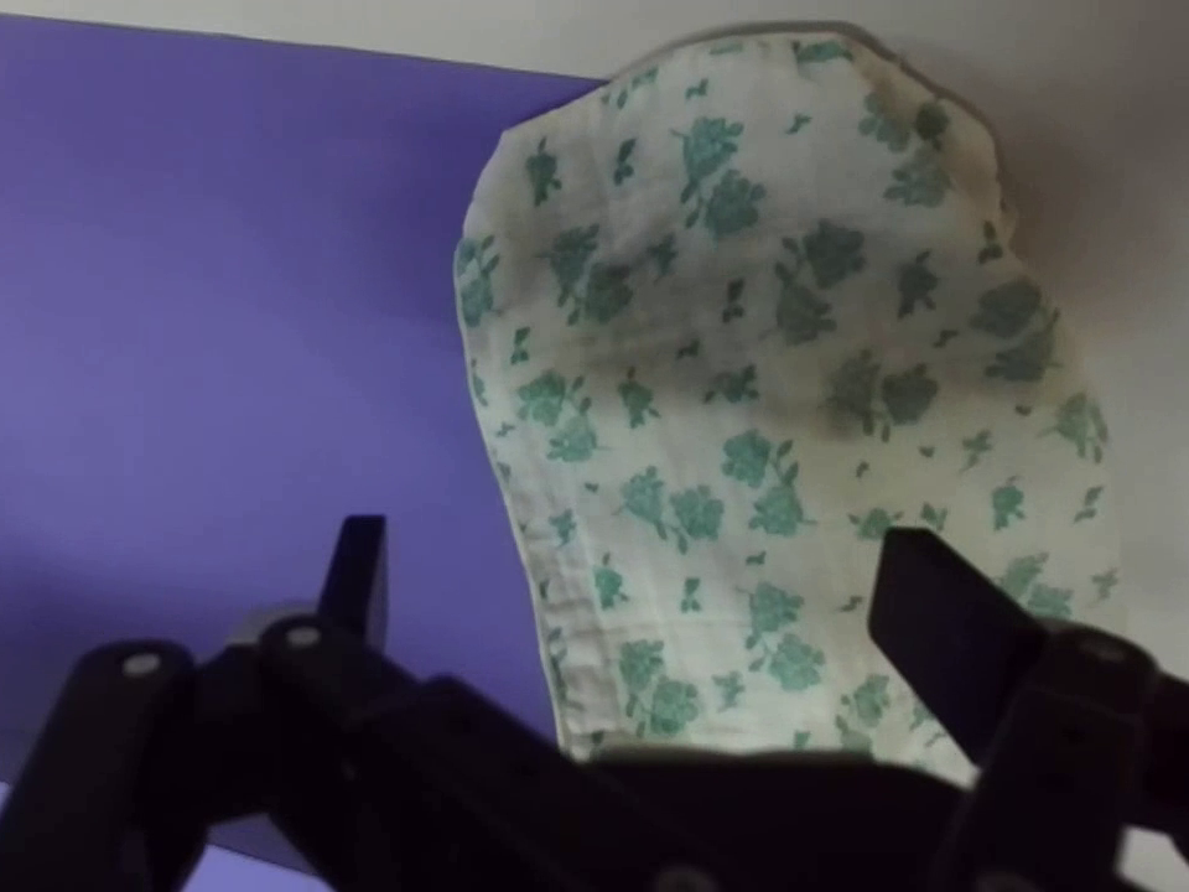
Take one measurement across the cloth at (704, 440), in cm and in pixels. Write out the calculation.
Real size: about 13.8 cm
Endpoints: (503, 492), (1072, 347)
Apparent size = sqrt((1072 - 503)^2 + (492 - 347)^2) = 587 px
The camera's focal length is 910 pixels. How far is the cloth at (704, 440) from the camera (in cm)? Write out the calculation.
Distance from the camera = focal length * real size / apparent size = 910 * 13.8 / 587 = 21.4 cm
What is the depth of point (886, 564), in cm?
15.7
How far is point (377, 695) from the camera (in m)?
0.10
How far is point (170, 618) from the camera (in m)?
0.27
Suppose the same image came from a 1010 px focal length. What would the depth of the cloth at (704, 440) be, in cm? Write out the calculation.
Distance from the camera = focal length * real size / apparent size = 1010 * 13.8 / 587 = 23.7 cm
